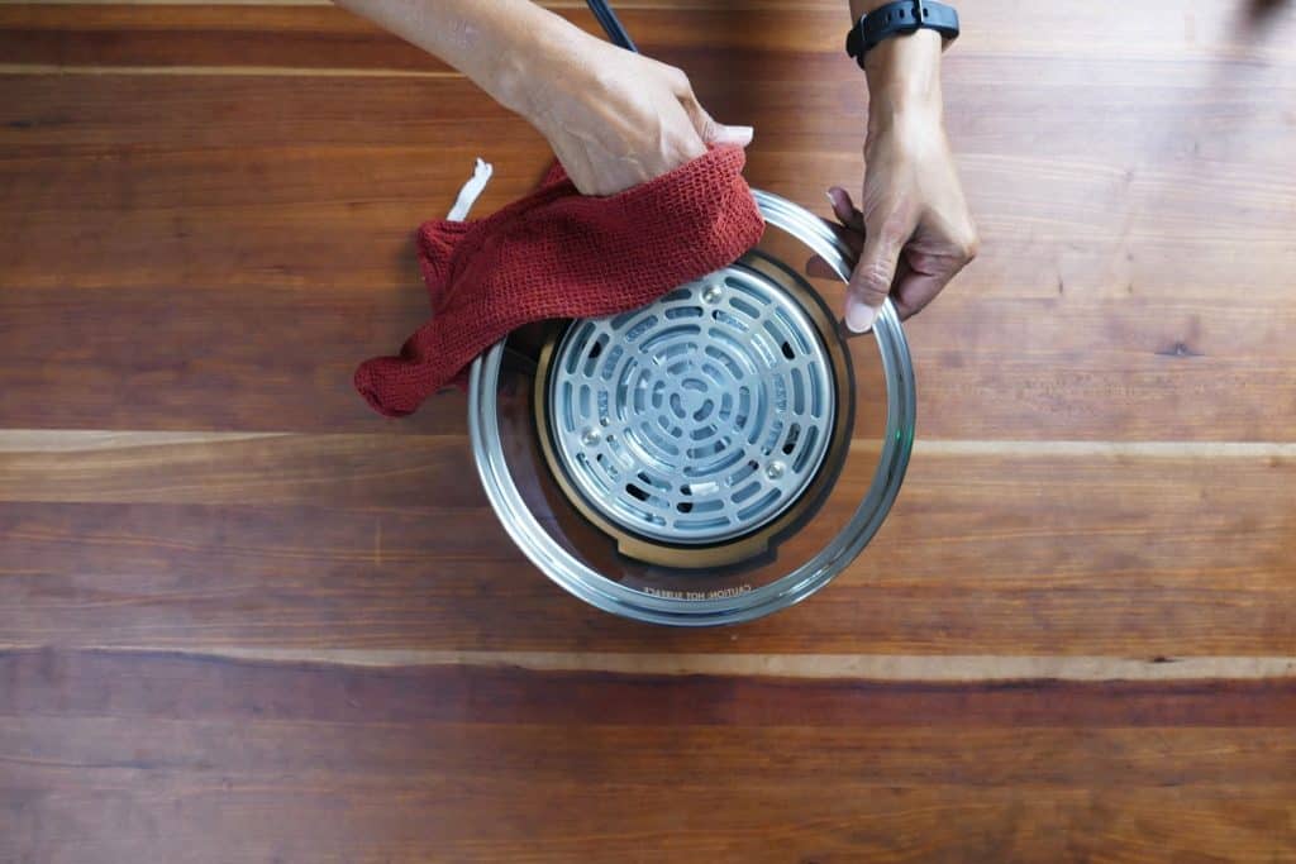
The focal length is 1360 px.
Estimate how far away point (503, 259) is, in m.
0.94
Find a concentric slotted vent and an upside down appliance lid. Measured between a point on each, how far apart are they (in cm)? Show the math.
Concentric slotted vent: at (694, 409), depth ~ 97.8 cm
Upside down appliance lid: at (699, 435), depth ~ 98.2 cm
Gap in the image plane ~ 2.0 cm
Depth gap = 98.2 - 97.8 = 0.4 cm
Straight-line distance = sqrt(gap in the image plane**2 + depth gap**2) = sqrt(2.0**2 + 0.4**2) = 2.0 cm
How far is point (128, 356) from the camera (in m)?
1.10
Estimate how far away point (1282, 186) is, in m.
1.12
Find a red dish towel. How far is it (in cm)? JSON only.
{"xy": [561, 266], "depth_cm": 93.1}
